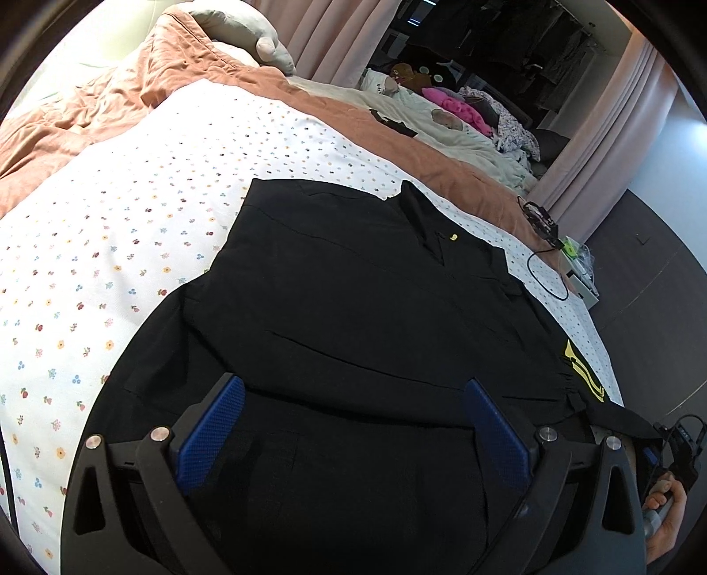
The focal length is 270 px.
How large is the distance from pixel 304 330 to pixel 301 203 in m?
0.17

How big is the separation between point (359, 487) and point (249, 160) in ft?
1.35

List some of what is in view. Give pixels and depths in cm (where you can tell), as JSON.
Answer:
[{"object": "large black garment", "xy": [354, 319], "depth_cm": 21.6}, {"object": "orange-brown duvet", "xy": [111, 97]}, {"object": "yellow emblem", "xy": [583, 372]}]

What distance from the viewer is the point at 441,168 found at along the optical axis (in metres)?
0.52

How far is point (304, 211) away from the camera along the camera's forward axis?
0.28m

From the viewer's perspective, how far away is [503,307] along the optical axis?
0.34 metres

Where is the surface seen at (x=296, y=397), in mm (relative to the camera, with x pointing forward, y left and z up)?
(159, 34, -61)

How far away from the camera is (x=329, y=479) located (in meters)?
0.13

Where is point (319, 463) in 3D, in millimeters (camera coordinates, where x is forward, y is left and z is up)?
(138, 19, -97)

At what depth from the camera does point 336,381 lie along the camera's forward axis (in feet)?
0.57

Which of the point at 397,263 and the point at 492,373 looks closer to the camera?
the point at 492,373

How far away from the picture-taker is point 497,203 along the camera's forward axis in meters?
0.56

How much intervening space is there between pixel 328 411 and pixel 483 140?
4.854ft

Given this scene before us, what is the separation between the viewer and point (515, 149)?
118.9cm

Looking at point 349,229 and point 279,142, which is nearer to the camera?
point 349,229

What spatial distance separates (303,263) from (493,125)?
1.55 metres

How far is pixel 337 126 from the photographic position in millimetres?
463

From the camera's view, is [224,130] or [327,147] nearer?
[224,130]
